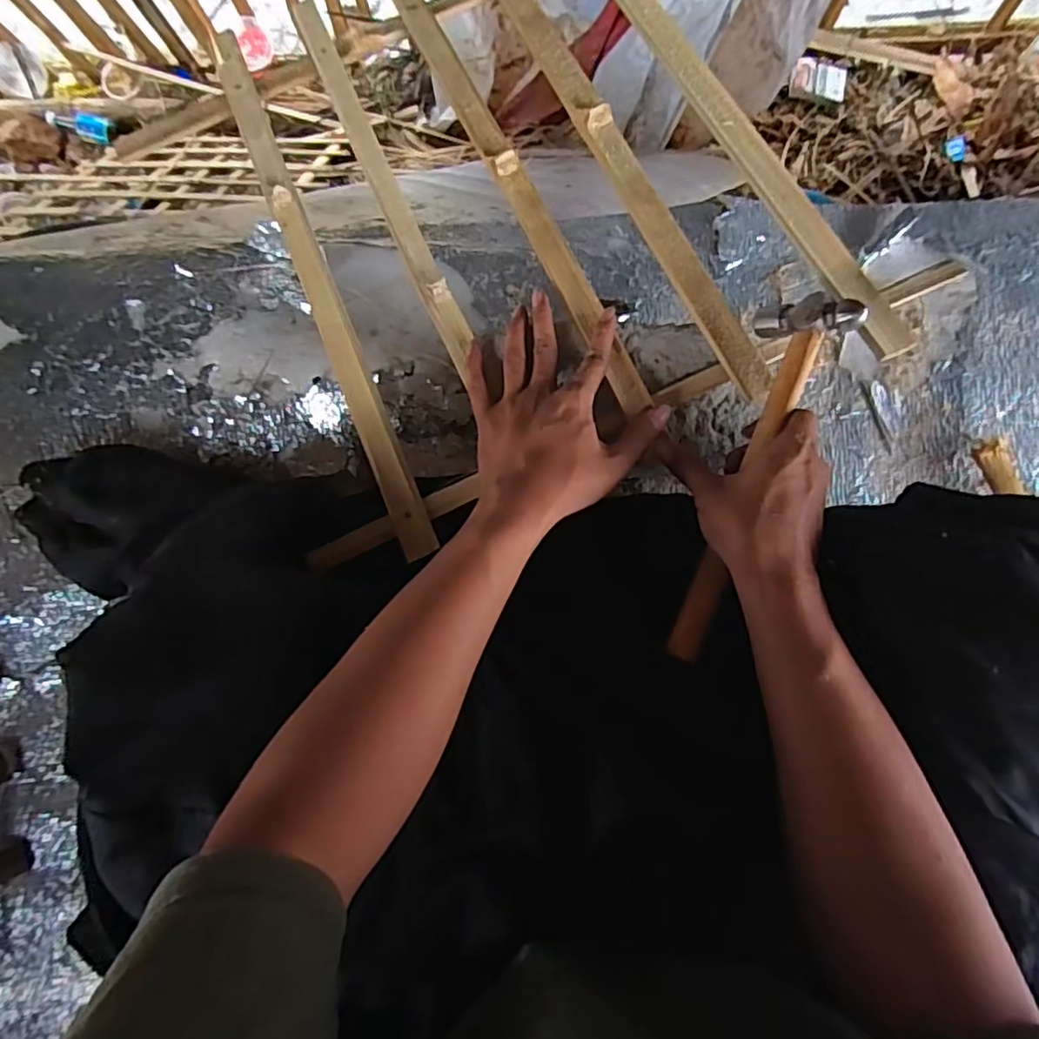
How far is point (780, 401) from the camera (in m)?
0.393
